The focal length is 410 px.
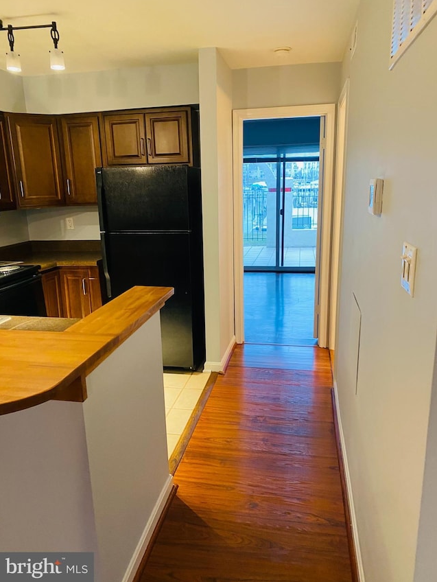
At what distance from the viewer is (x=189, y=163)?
11.1 ft

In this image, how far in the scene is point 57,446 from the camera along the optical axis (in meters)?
1.20

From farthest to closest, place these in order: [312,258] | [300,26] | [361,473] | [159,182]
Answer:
1. [312,258]
2. [159,182]
3. [300,26]
4. [361,473]

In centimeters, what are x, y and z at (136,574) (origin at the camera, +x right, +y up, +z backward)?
(-32, -111, -159)

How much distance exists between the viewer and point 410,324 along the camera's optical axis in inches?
37.6

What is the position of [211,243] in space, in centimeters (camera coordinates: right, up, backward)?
(-5, 37, -320)

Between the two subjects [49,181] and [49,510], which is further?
[49,181]

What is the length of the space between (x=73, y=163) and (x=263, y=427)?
2746 millimetres

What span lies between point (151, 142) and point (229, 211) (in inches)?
34.1

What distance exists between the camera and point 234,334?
404 centimetres

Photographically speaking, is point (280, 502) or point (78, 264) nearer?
point (280, 502)

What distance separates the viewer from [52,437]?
3.92ft

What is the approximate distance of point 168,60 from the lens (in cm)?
324

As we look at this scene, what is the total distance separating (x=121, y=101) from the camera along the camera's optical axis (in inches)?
138

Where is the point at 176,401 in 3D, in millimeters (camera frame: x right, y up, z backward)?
(-306, -806, -2971)

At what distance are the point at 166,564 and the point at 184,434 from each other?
91 centimetres

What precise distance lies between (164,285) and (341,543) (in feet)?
6.93

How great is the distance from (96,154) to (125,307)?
7.87 feet

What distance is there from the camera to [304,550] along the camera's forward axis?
1.73 m

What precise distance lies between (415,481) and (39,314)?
3.19m

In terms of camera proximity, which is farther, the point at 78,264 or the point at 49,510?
the point at 78,264

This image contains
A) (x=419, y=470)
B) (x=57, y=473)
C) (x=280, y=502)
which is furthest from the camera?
(x=280, y=502)

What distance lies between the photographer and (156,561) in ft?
5.56
